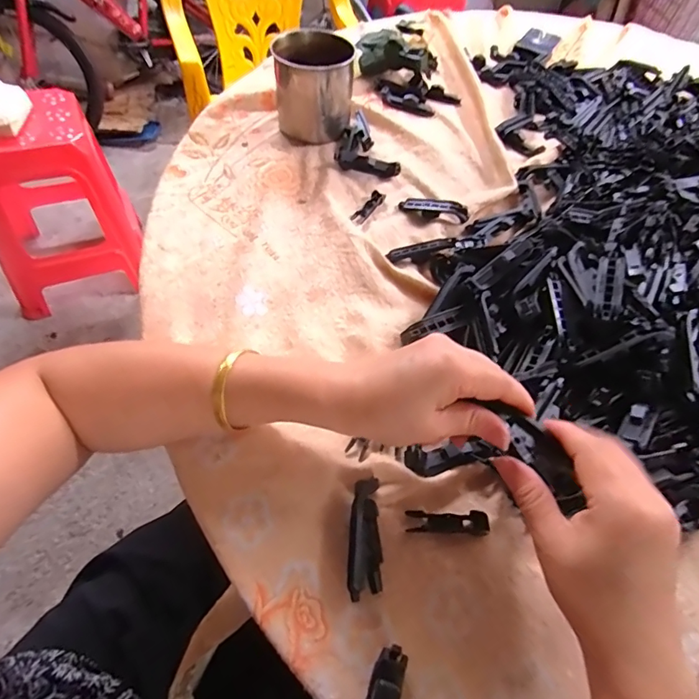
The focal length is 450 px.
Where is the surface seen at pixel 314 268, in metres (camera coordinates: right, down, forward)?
(-0.034, -0.077, 0.428)

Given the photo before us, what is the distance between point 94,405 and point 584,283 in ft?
1.235

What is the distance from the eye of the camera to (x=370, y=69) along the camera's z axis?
0.631 m

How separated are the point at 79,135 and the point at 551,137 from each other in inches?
40.59

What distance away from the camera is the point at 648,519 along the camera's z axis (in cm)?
21.9

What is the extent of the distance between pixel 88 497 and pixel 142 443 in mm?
882

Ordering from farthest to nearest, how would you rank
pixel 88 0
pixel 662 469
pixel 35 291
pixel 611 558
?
pixel 88 0 > pixel 35 291 > pixel 662 469 > pixel 611 558

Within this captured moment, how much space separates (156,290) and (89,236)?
1372 mm

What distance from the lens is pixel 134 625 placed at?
1.475 ft

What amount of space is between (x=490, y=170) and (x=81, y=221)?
1.444 meters

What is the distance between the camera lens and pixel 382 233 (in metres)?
0.472

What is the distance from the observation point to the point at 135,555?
0.519 meters

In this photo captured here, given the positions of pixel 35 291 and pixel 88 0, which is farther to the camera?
pixel 88 0

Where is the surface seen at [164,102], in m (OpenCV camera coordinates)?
(-0.781, -1.044, 1.896)

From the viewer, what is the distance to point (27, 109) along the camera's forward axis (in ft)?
3.393

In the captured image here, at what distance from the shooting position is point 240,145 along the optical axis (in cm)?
53.6

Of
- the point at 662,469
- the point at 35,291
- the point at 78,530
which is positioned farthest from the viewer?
the point at 35,291

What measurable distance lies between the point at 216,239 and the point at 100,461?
0.842 meters

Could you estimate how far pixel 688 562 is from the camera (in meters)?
0.307

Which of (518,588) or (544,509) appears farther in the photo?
(518,588)

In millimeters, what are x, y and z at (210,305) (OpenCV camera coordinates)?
(-123, -39, 398)

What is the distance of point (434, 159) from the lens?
545mm

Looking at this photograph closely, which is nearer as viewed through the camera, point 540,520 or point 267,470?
point 540,520
